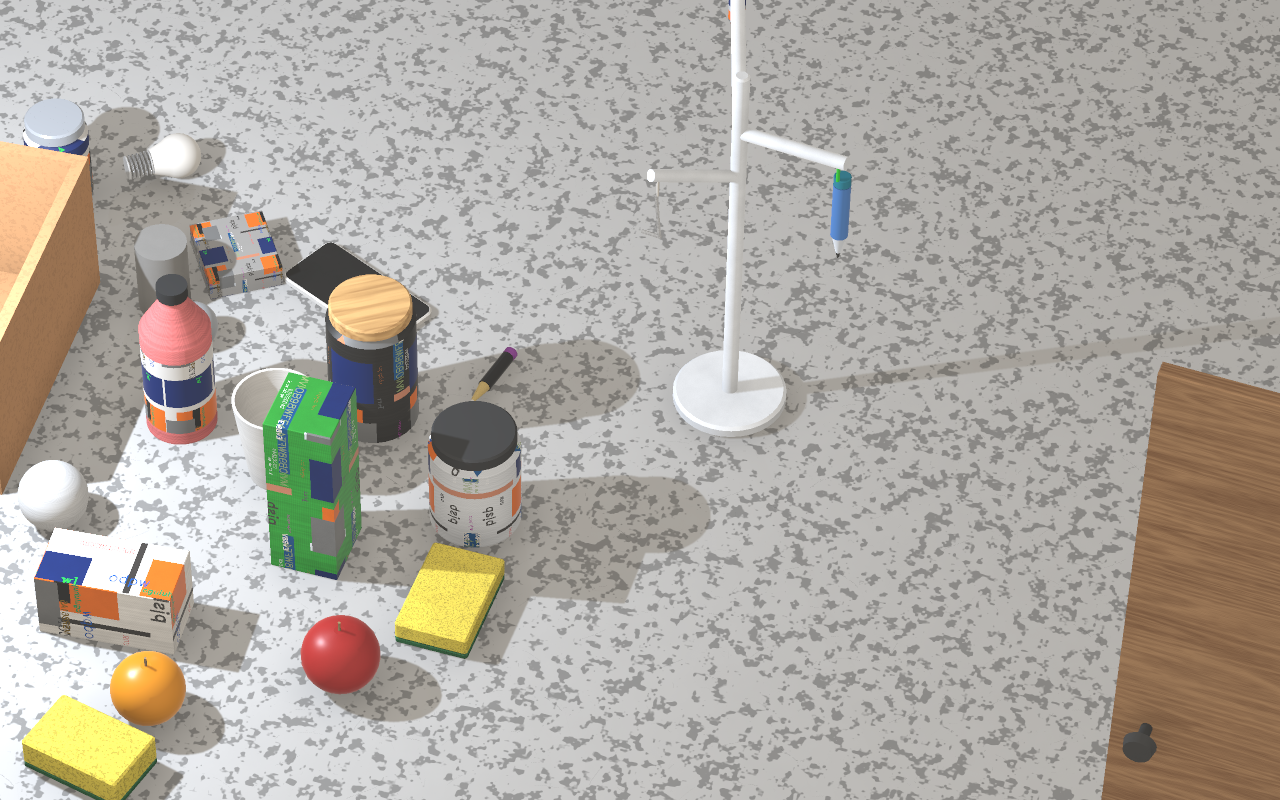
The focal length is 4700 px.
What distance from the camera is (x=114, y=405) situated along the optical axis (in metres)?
4.56

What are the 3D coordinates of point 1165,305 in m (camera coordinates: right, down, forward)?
(0.524, -0.094, 4.681)

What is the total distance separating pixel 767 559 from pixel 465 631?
0.31 meters

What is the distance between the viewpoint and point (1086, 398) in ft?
15.06

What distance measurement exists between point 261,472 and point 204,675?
237mm

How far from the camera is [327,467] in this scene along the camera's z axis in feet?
14.10

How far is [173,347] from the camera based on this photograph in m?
4.44

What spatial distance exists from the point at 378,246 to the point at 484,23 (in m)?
0.36

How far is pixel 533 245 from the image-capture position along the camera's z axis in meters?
4.73

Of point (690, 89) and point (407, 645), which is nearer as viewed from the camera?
point (407, 645)

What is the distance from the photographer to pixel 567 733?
428.1 cm

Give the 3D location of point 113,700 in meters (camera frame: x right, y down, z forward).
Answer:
(-0.477, 0.272, 4.257)

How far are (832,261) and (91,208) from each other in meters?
0.74

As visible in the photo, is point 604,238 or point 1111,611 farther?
point 604,238

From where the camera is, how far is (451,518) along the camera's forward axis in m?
4.41

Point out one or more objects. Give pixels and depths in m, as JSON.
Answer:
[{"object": "jar", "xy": [474, 474], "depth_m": 4.364}, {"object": "box", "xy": [312, 475], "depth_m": 4.313}]

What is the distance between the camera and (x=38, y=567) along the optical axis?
14.156 ft
